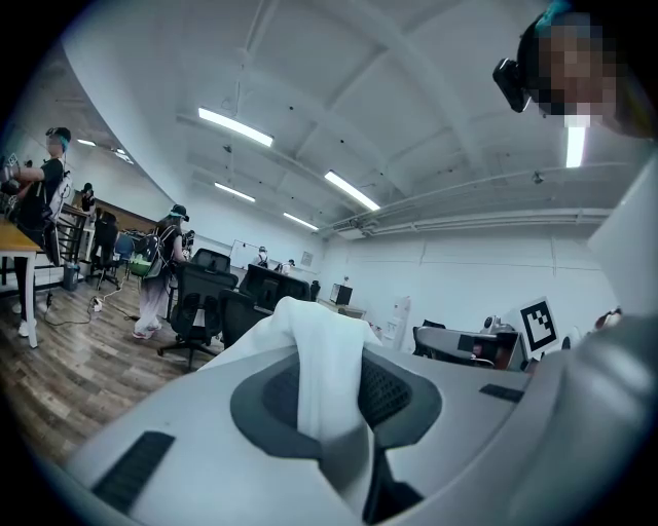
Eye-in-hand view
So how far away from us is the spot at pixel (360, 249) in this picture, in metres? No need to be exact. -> 5.28 metres.
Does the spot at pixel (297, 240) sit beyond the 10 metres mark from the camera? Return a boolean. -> False
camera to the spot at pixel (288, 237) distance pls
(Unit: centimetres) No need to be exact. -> 628 centimetres.
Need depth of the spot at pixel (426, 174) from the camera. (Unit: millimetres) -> 2848 millimetres.
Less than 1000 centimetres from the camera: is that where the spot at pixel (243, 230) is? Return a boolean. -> True
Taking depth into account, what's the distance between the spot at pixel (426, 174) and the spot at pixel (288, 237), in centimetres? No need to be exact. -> 525 centimetres.
